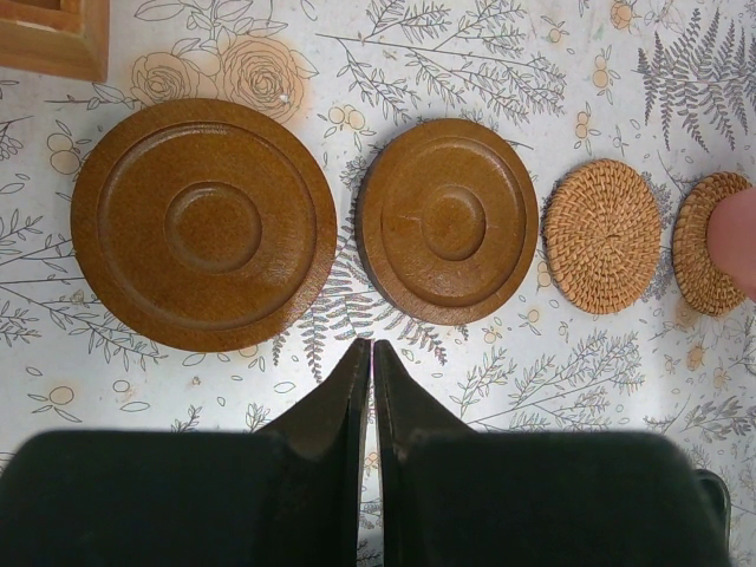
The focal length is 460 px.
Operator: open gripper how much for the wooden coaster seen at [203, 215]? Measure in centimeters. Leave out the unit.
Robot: 10.6
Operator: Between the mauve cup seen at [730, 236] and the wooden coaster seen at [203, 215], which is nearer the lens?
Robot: wooden coaster
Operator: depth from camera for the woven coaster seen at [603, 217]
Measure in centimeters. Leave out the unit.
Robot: 29.2
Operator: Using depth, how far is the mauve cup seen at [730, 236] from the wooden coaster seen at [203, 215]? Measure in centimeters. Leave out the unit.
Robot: 33.6
